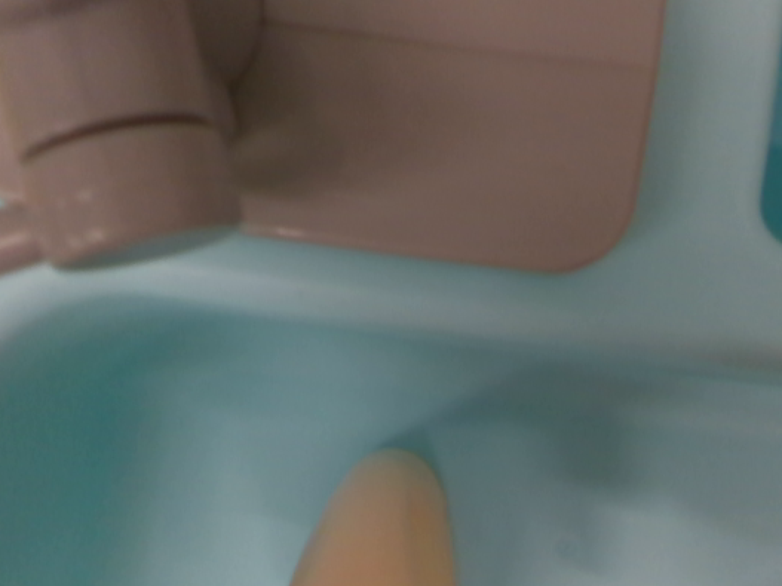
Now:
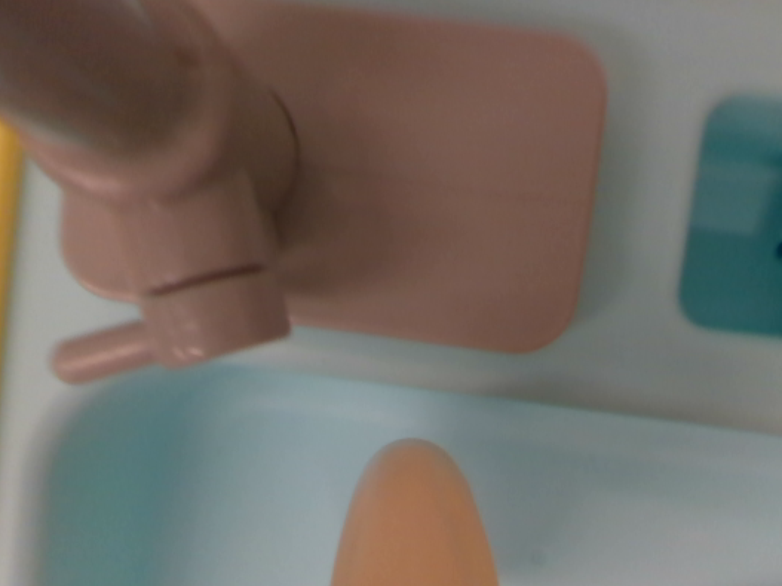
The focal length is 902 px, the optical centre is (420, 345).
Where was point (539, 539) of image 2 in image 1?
[564, 528]
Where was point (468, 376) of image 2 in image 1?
[488, 311]
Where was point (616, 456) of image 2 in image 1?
[656, 428]
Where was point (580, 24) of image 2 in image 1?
out of view
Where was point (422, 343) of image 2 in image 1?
[428, 266]
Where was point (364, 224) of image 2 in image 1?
[351, 101]
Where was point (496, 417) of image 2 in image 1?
[512, 383]
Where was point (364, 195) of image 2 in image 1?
[350, 60]
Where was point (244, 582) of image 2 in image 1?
[212, 582]
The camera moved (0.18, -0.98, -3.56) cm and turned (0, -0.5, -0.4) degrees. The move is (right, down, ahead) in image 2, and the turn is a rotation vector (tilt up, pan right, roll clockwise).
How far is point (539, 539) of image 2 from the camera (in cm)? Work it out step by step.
Match in image 1: (564, 528)
Lens distortion: small
Corrected for the turn = (564, 528) rotated by (0, 0.5, 0.4) degrees = (571, 529)
Disparity in x = 571 - 539 = 32 px
Pixels from centre = 571 - 420 = 151 px
Depth = (focal length * move right - pixels from centre * move ahead) / disparity = (902 * 0.18 - 151 * (-3.56)) / 32 = (162.36 - (-537.56)) / 32 = 699.92 / 32 = 21.9 cm
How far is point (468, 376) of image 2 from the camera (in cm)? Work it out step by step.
Match in image 1: (488, 311)
Lens distortion: small
Corrected for the turn = (488, 311) rotated by (0, 0.5, 0.4) degrees = (496, 311)
Disparity in y = 311 - 376 = -65 px
Pixels from centre = 311 - 345 = -34 px
Depth = (focal length * move down - pixels from centre * move ahead) / disparity = (902 * (-0.98) - (-34) * (-3.56)) / (-65) = (-883.96 - 121.04) / (-65) = -1005 / (-65) = 15.5 cm
